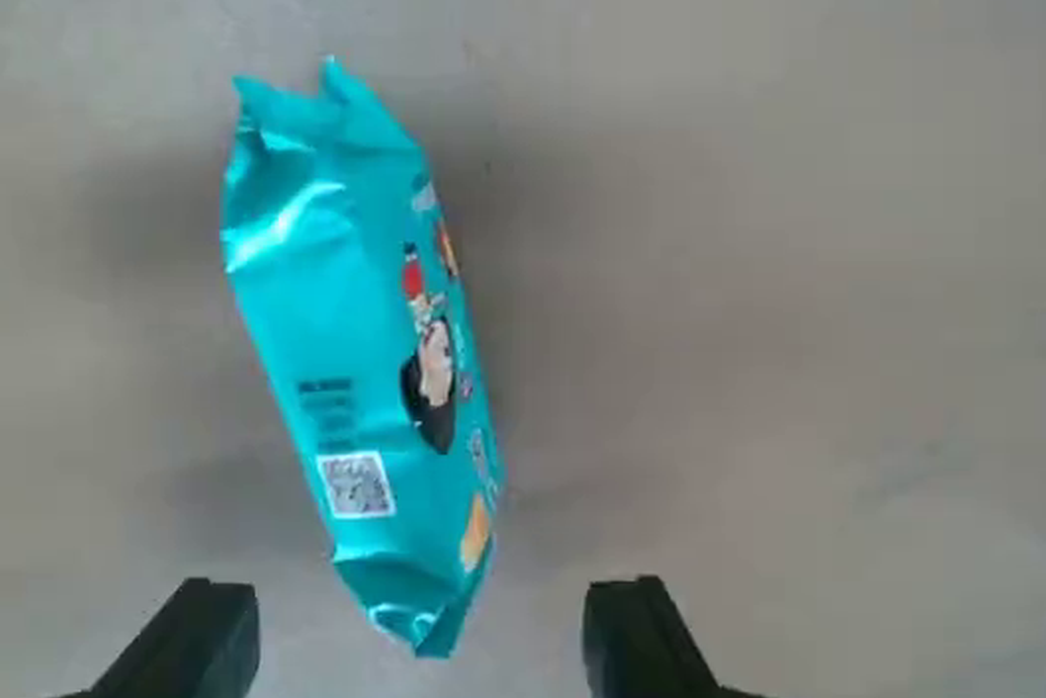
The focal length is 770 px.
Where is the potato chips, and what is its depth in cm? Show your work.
Location: (360, 372)
Edge pixels: (287, 91), (457, 641)
Size in pixels = √((457 − 287)² + (641 − 91)²) = 576 px
True size ≈ 12.2 cm
Distance from the camera = focal length × true size ÷ size in pixels = 770 × 12.2 ÷ 576 = 16.3 cm
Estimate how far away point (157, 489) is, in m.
0.202
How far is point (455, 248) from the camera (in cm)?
19.5
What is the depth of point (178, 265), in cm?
18.6
